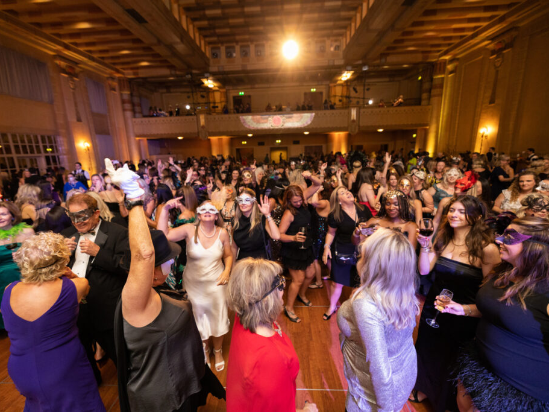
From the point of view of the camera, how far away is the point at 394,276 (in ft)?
4.05

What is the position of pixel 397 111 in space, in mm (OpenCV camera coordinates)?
(7769, -5993, 16017)

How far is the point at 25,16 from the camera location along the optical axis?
8.79 meters

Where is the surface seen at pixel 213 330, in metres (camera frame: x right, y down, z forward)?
(-0.63, 1.27, 2.55)

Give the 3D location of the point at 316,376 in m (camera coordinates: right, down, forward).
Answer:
(0.42, 1.70, 2.52)

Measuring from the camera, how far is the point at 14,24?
8.76 metres

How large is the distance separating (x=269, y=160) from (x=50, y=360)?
19955 millimetres

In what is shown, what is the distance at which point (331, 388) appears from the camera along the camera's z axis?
238cm

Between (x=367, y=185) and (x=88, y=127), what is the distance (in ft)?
50.2

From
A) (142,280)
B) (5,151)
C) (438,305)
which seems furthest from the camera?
(5,151)

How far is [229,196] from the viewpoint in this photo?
12.4 feet

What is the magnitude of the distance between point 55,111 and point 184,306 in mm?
14742

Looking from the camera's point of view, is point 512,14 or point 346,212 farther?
point 512,14

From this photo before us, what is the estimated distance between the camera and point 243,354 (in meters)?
1.17

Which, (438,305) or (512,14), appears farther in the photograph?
(512,14)

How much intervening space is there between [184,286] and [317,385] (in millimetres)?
1620

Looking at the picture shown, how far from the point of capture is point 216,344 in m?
2.63

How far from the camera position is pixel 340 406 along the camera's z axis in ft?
7.24

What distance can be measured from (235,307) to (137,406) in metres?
0.78

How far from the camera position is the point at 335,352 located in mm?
2769

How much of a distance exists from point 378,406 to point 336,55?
1754cm

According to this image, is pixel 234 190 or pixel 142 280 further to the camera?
pixel 234 190

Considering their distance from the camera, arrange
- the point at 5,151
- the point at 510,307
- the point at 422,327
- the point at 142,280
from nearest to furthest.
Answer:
the point at 142,280 → the point at 510,307 → the point at 422,327 → the point at 5,151
